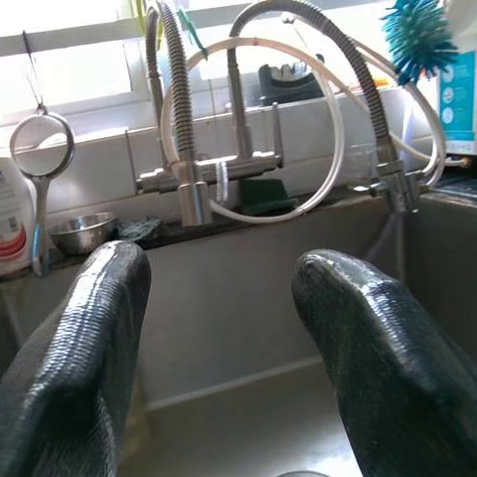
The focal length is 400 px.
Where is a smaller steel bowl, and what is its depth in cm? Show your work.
Position in the image: (79, 236)
Endpoints: (53, 241), (115, 228)
Size in the image = sqrt((115 - 53)^2 + (241 - 228)^2) = 63 px
Physical size: about 7.6 cm
Depth = focal length * physical size / size in the image = 400 * 7.6 / 63 = 48.3 cm
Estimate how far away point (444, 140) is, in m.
0.44
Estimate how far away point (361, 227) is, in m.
0.54
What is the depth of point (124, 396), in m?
0.08
